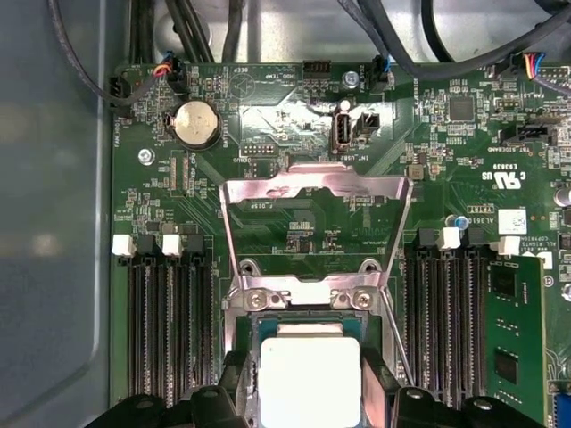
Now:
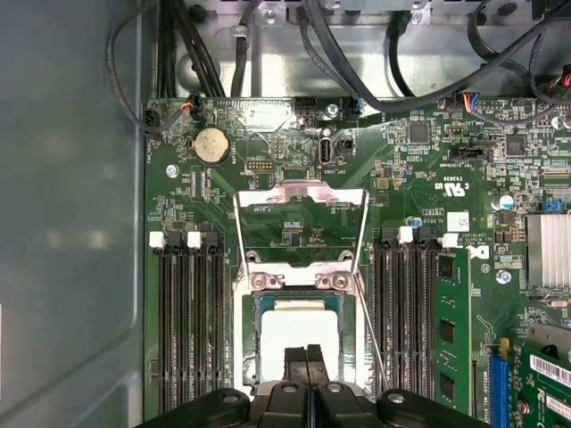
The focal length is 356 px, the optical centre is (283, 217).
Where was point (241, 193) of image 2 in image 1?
[233, 184]
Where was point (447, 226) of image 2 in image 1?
[498, 228]
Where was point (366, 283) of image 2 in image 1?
[395, 301]
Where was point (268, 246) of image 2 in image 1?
[270, 253]
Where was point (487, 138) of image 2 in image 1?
[549, 115]
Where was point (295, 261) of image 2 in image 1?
[305, 273]
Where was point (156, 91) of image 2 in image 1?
[129, 59]
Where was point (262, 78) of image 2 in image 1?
[262, 43]
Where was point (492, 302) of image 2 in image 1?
[557, 325]
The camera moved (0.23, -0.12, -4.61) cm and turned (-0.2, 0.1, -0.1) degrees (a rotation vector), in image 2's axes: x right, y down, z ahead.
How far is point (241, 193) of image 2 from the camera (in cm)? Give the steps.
Match in image 1: (233, 184)
Lens distortion: small
With the camera's turn undone = (233, 184) rotated by (0.2, -0.1, 0.1) degrees = (232, 183)
Disparity in y = 183 - 193 = -10 px
Pixels from centre = 183 - 217 = -34 px
Depth = (focal length * move down - pixels from centre * move ahead) / disparity = (356 * (-0.12) - (-34) * (-4.61)) / (-10) = (-42.72 - 156.74) / (-10) = -199.46 / (-10) = 19.9 cm
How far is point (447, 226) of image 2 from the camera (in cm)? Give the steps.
Match in image 1: (498, 228)
Lens distortion: small
With the camera's turn undone = (498, 228) rotated by (0.2, -0.1, 0.1) degrees = (497, 227)
Disparity in x = 497 - 447 = 50 px
Pixels from centre = 497 - 283 = 214 px
Depth = (focal length * move right - pixels from centre * move ahead) / disparity = (356 * 0.23 - 214 * (-4.61)) / 50 = (81.88 - (-986.54)) / 50 = 1068.42 / 50 = 21.4 cm
